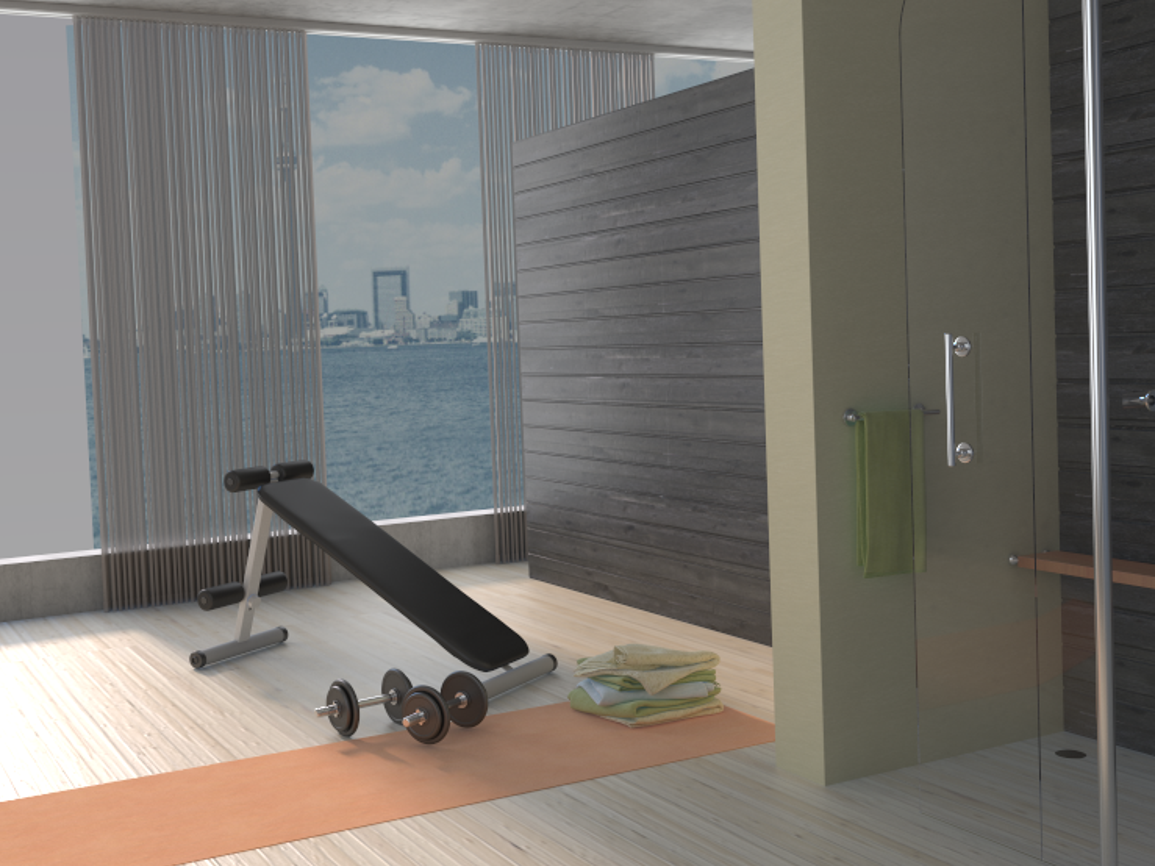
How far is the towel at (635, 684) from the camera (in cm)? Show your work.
Endpoints: (588, 679), (716, 673)
True size ≈ 40.6 cm
Apparent size = √((716 - 588)² + (679 - 673)²) = 128 px
Focal length ≈ 1390 px
Depth = focal length · true size / apparent size = 1390 · 40.6 / 128 = 440.9 cm
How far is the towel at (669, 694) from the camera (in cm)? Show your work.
Endpoints: (578, 684), (715, 688)
True size ≈ 43.7 cm
Apparent size = √((715 - 578)² + (688 - 684)²) = 137 px
Depth = focal length · true size / apparent size = 1390 · 43.7 / 137 = 443.4 cm
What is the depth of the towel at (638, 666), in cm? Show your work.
Endpoints: (576, 664), (714, 677)
True size ≈ 44.0 cm
Apparent size = √((714 - 576)² + (677 - 664)²) = 139 px
Depth = focal length · true size / apparent size = 1390 · 44.0 / 139 = 440.0 cm
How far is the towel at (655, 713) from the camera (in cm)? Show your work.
Endpoints: (600, 716), (724, 707)
True size ≈ 39.4 cm
Apparent size = √((724 - 600)² + (716 - 707)²) = 124 px
Depth = focal length · true size / apparent size = 1390 · 39.4 / 124 = 441.7 cm
